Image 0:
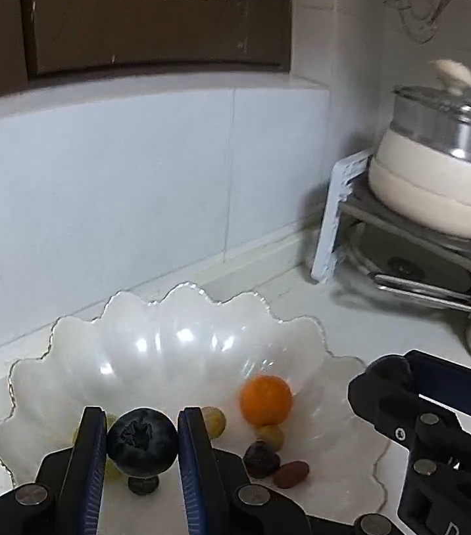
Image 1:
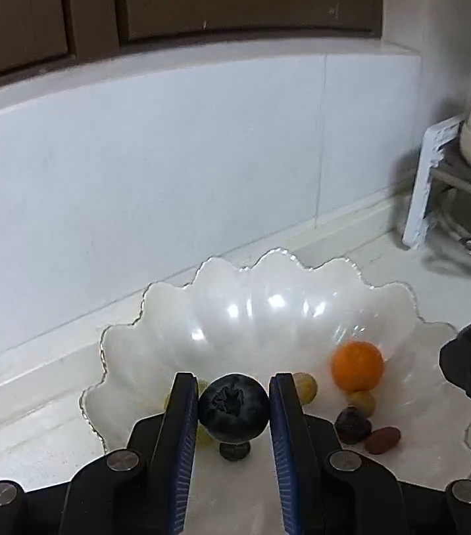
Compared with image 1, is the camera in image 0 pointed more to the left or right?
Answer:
right
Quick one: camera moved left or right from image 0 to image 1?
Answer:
left
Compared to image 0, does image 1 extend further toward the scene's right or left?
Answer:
left
